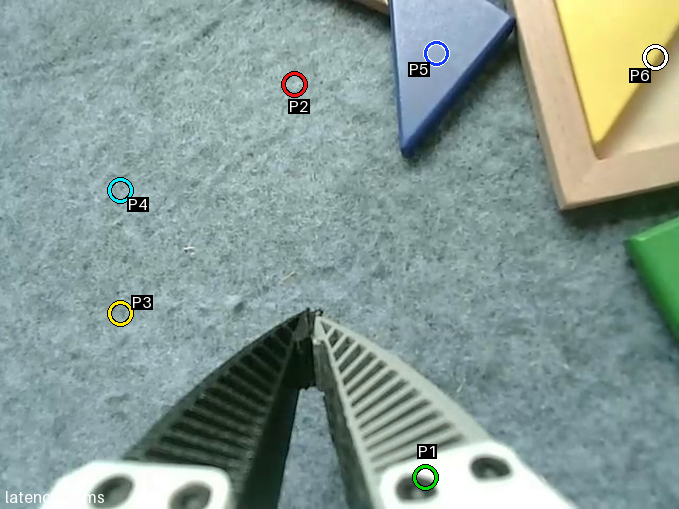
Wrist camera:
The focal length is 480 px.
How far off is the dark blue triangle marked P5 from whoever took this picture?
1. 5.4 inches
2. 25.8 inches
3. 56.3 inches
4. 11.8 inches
1.
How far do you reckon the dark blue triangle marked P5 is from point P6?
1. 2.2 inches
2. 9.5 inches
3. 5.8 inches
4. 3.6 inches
1.
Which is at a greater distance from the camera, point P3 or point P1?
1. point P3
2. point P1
1.
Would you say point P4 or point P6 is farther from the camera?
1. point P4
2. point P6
1.
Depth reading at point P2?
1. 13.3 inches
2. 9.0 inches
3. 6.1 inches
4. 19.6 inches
3.
